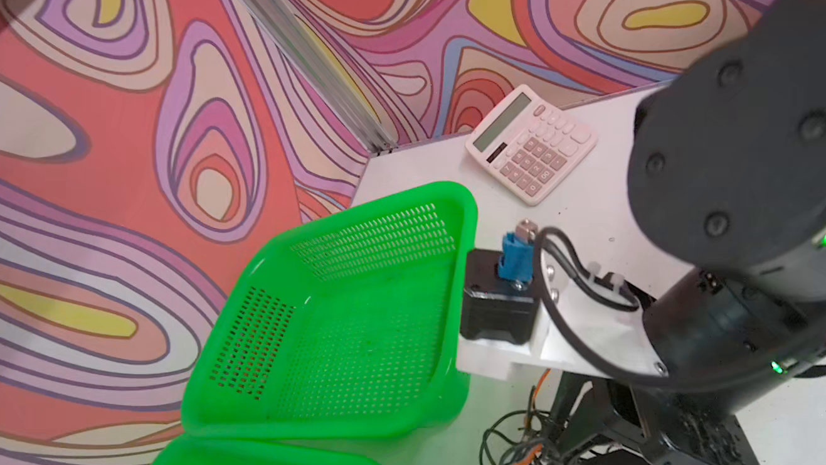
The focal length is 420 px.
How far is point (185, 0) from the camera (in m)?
0.553
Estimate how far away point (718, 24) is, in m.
0.509
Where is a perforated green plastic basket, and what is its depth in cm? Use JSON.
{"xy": [327, 356], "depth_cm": 56.4}
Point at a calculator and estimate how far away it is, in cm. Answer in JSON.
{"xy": [527, 142], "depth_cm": 55.4}
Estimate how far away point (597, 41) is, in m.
0.563
